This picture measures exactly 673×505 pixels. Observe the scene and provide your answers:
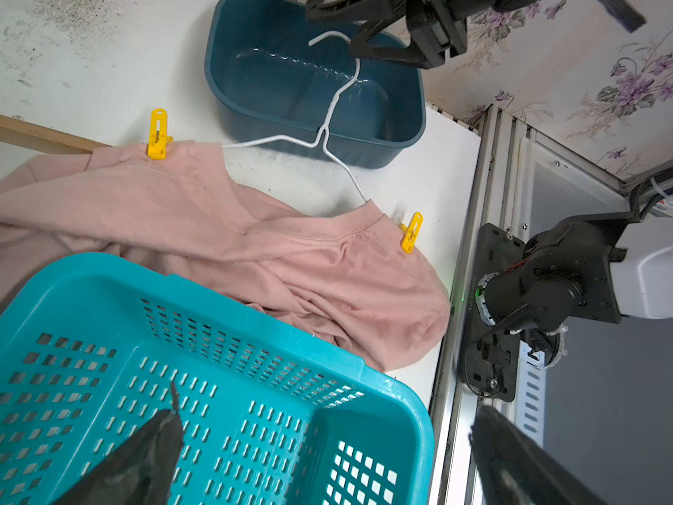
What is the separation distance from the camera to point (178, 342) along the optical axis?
0.242 meters

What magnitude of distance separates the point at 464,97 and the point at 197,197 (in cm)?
47.4

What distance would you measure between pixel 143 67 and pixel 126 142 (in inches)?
3.85

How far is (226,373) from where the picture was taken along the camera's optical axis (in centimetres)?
26.6

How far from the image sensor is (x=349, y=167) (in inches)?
15.05

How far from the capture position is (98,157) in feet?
0.768

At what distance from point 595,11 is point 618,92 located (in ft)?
0.400

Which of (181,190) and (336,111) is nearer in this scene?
(181,190)

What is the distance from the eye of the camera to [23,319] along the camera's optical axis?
6.25 inches

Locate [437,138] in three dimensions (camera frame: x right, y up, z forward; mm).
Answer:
(148, 157, 447)

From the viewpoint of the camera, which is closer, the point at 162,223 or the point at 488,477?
the point at 488,477

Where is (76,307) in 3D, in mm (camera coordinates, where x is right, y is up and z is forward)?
(-164, -33, 185)

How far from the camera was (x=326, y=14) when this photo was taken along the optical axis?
225 mm

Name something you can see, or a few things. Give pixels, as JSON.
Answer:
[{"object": "white wire hanger", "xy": [324, 131]}]

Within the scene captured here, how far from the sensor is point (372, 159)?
1.182 ft

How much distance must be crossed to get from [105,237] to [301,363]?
15.8 cm

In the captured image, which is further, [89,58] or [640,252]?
[89,58]

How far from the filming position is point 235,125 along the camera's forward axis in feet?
1.036
